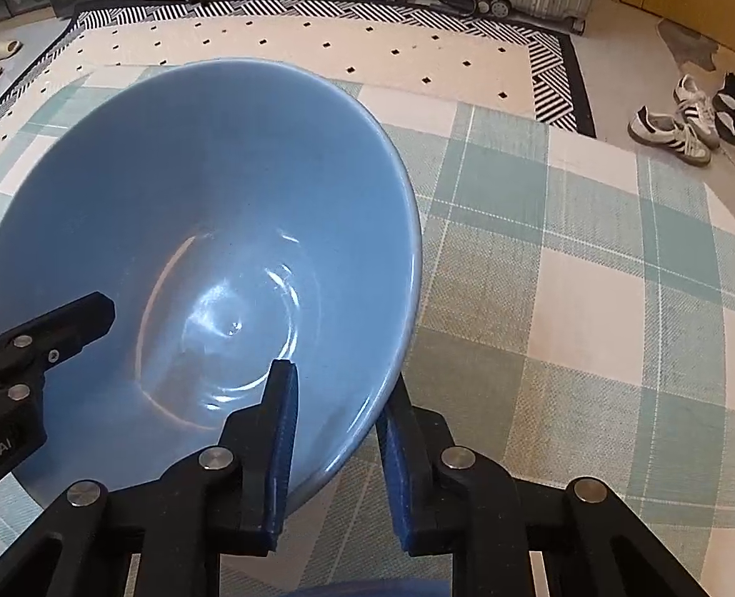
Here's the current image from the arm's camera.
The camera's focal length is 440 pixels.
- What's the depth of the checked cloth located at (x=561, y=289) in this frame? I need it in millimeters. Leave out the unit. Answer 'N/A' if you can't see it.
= 253
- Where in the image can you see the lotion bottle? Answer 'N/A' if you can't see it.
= N/A
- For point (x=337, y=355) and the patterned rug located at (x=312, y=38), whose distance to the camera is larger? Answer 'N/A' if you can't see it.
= patterned rug located at (x=312, y=38)
